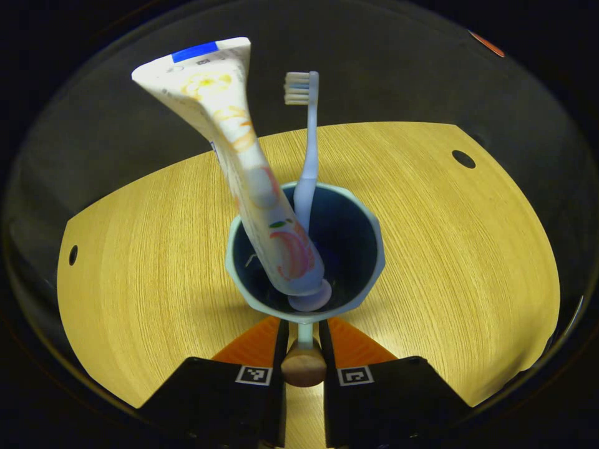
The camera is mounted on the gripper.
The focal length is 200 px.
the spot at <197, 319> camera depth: 18 centimeters.
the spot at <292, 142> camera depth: 31 centimeters.
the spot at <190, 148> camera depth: 30 centimeters.
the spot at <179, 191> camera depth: 28 centimeters.
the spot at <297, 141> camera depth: 31 centimeters.
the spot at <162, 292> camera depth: 20 centimeters.
